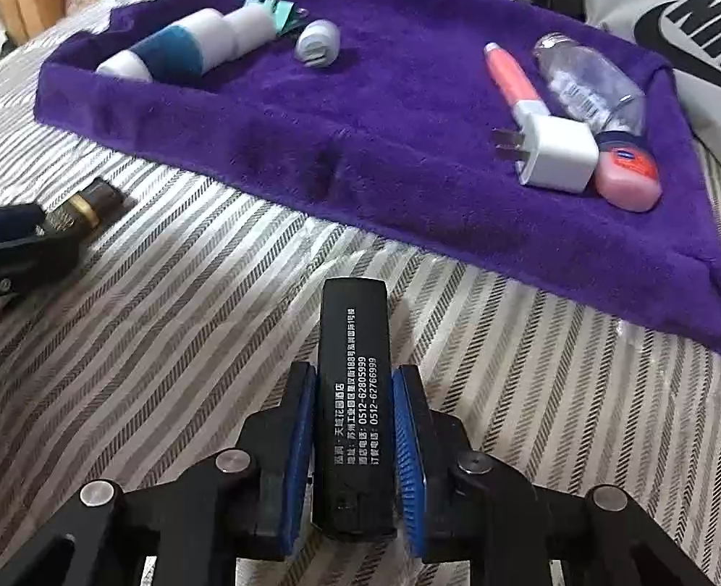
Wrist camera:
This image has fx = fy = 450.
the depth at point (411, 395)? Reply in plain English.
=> The distance from the camera to point (411, 395) is 10.3 cm.
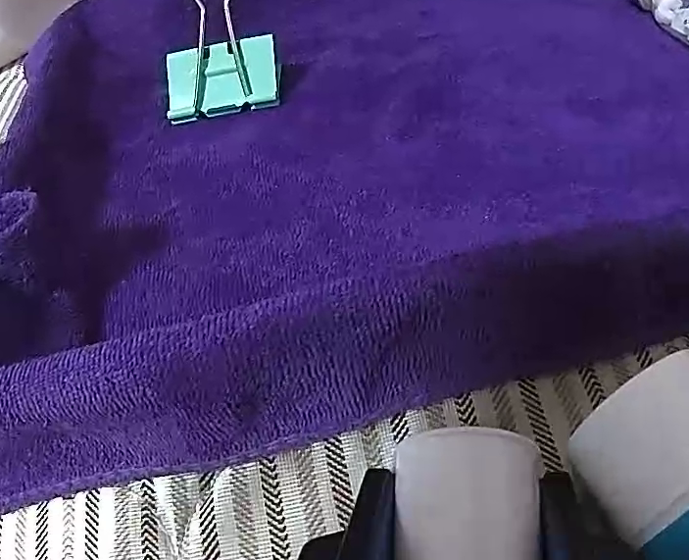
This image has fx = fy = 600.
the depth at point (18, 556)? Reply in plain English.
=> The distance from the camera to point (18, 556) is 12.3 cm.
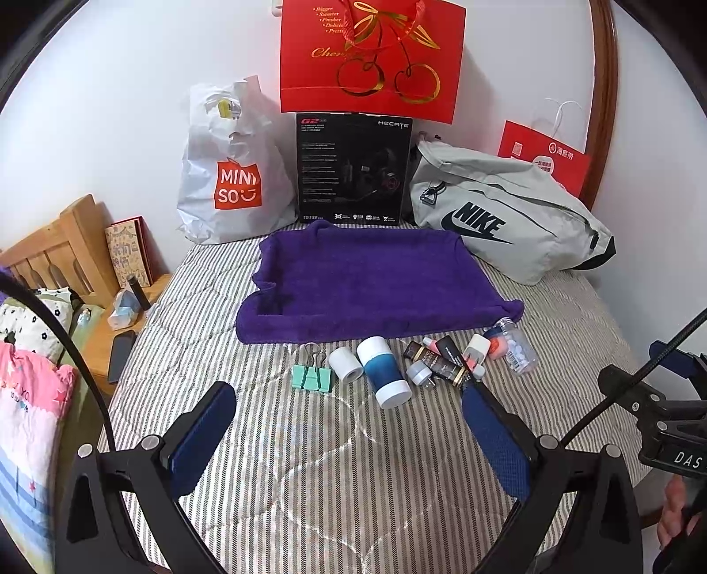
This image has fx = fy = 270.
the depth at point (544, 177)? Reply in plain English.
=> The distance from the camera to point (544, 177) is 35.3 cm.
